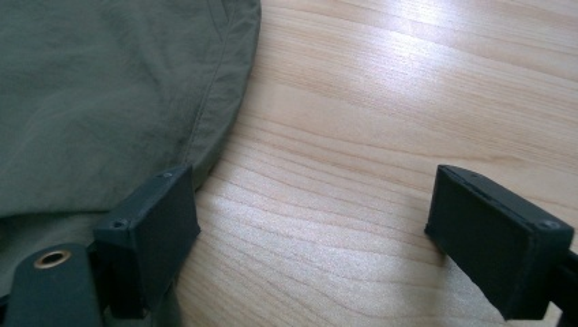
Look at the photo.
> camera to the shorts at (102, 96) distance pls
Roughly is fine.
0.12 m
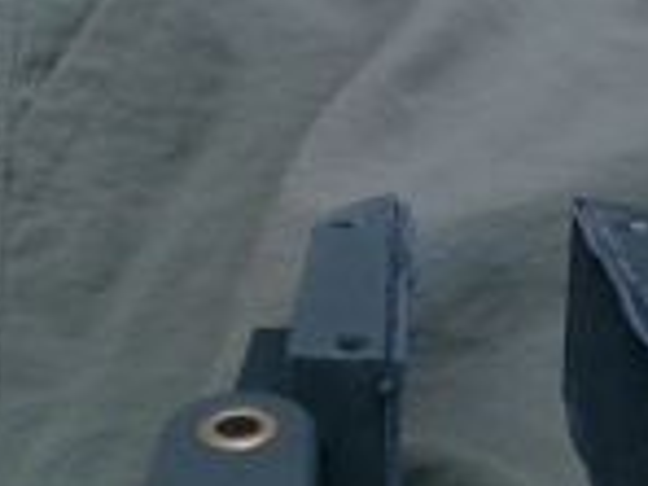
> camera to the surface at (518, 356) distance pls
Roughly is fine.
0.12 m
